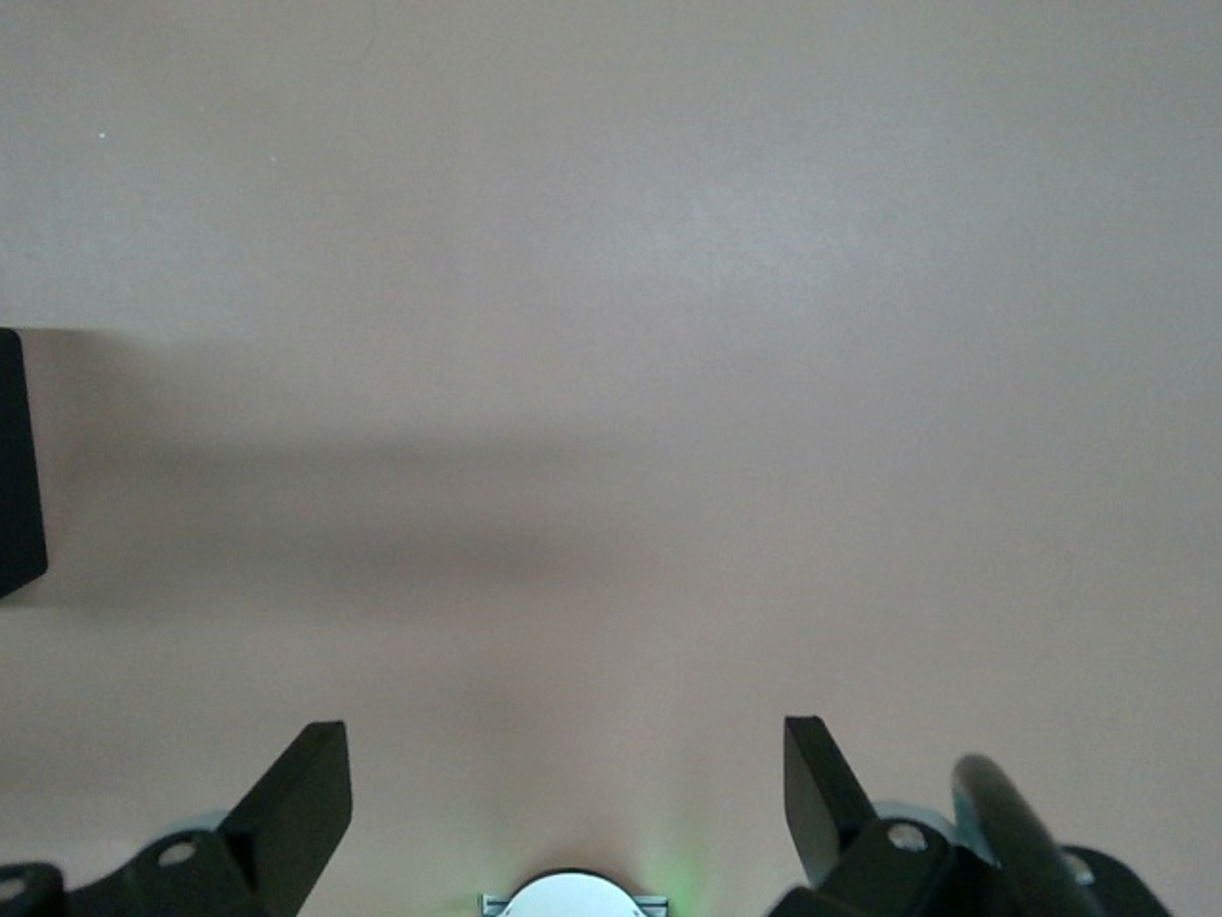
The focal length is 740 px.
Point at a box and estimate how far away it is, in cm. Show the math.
Pixel: (18, 461)
Endpoints: (23, 352), (23, 585)
Size in pixels = 585 - 352 = 233 px
Physical size: about 20.5 cm
Distance from the camera = focal length * physical size / size in pixels = 740 * 20.5 / 233 = 65.1 cm
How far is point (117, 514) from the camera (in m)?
0.666
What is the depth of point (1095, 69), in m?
0.592
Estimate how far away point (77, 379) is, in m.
0.643
